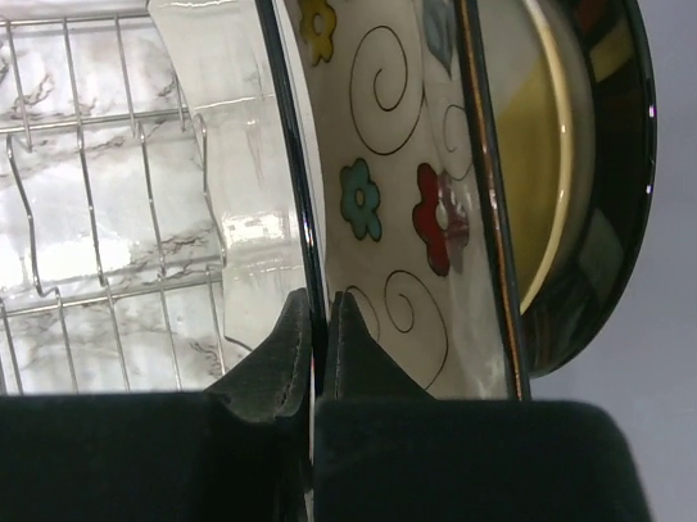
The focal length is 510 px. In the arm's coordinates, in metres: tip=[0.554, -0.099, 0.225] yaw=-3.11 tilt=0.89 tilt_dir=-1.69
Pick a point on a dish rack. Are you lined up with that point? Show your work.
Dish rack: pixel (78, 268)
Where the gripper would land if it went straight down: (284, 268)
Error right in the image: about -0.135 m
Error up in the image: about 0.002 m
Image right, in the arm's axes = (cos(yaw), sin(yaw)) = (cos(-3.11), sin(-3.11)) = (-1.000, -0.032)
Image up, in the arm's axes = (-sin(yaw), cos(yaw)) = (0.032, -1.000)
Move = error right * image right + error up * image up = -0.135 * (-1.000, -0.032) + 0.002 * (0.032, -1.000) = (0.135, 0.002) m
New position = tip + move = (0.554, -0.099) + (0.135, 0.002) = (0.689, -0.097) m
Length of the move = sqrt(0.135^2 + 0.002^2) = 0.135 m
Lined up (within 0.02 m)? 0.135 >= 0.02, so no
